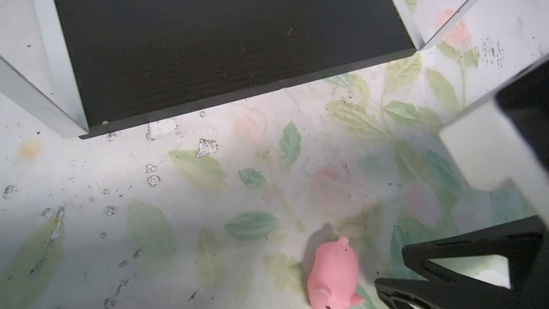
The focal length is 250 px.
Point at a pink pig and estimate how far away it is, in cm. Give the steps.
Location: (332, 284)
Endpoints: (307, 283), (358, 274)
Size in the image = √((358 − 307)² + (283 − 274)²) = 52 px
Physical size ≈ 3.4 cm
Depth = focal length × physical size / size in the image = 250 × 3.4 / 52 = 16.3 cm
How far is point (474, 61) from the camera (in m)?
0.261
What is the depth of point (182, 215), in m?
0.167
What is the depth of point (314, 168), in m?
0.195
